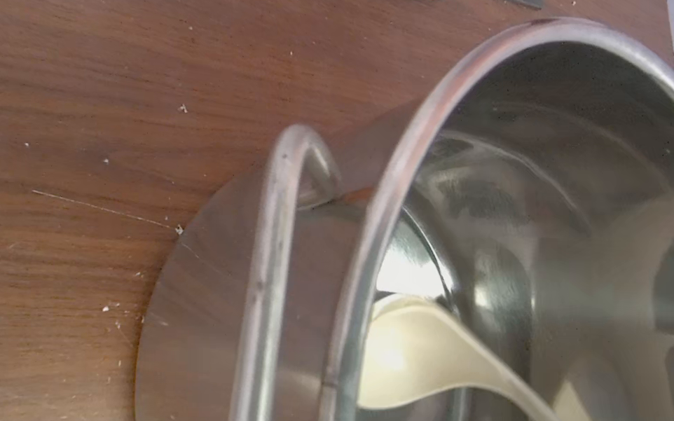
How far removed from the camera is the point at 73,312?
0.222 meters

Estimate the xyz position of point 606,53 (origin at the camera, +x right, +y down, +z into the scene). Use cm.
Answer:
(9.0, -5.2, 18.5)

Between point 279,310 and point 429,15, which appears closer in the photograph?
point 279,310

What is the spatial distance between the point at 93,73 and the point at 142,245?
0.311 feet

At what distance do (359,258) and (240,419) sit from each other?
45 millimetres

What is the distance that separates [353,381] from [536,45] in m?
0.115

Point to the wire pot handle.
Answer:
(276, 224)

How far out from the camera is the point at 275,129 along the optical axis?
31.1cm

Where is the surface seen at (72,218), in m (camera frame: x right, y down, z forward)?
(-0.138, 0.005, 0.224)

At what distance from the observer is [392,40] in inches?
15.58

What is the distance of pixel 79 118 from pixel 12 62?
0.043 m

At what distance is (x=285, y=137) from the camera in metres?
0.105

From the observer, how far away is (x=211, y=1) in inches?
11.39

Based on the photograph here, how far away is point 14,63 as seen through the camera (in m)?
0.210

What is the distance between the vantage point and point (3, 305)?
0.657 ft

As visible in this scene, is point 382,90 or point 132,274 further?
point 382,90

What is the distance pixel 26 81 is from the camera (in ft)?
0.700
